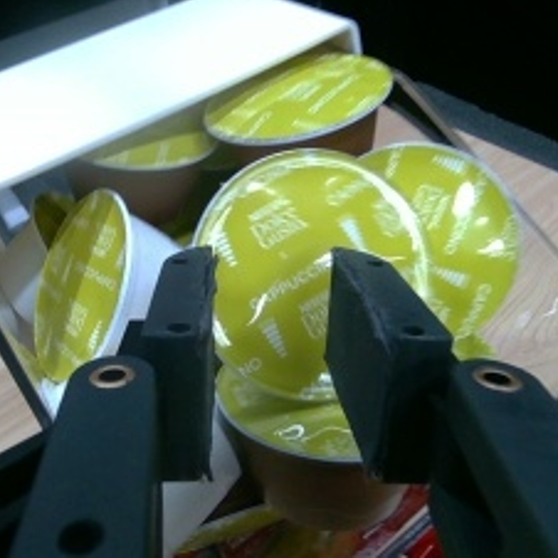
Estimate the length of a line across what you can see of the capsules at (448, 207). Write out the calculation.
Actual span ≈ 4.6 cm
Edges: (420, 144), (496, 315)
Span in pixels = √((496 − 420)² + (315 − 144)²) = 187 px
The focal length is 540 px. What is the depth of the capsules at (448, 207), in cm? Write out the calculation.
Depth = focal length × actual span / span in pixels = 540 × 4.6 / 187 = 13.3 cm
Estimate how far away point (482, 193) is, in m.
0.130
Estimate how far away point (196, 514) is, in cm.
12.4
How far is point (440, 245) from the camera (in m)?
0.133
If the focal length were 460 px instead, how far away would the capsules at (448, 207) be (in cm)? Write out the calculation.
Depth = focal length × actual span / span in pixels = 460 × 4.6 / 187 = 11.3 cm
